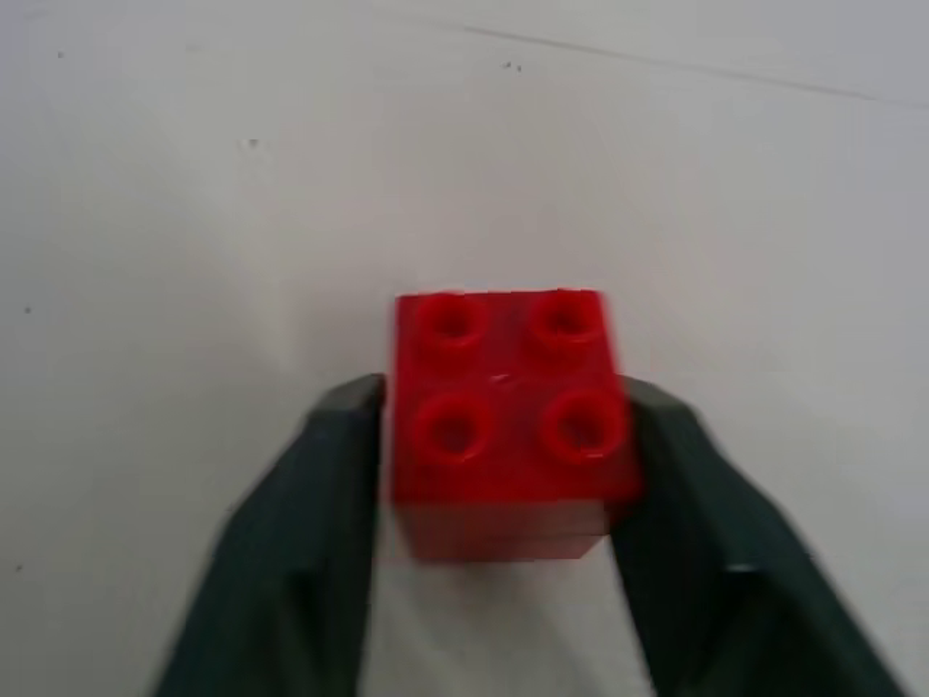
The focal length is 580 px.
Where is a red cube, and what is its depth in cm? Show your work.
Pixel: (508, 414)
Opposite edges: (392, 428), (630, 422)
Apparent size = √((630 - 392)² + (428 - 422)²) = 238 px
True size ≈ 3.2 cm
Depth = focal length × true size / apparent size = 580 × 3.2 / 238 = 7.8 cm
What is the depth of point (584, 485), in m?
0.073
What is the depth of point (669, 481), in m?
0.069
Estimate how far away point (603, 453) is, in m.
0.074
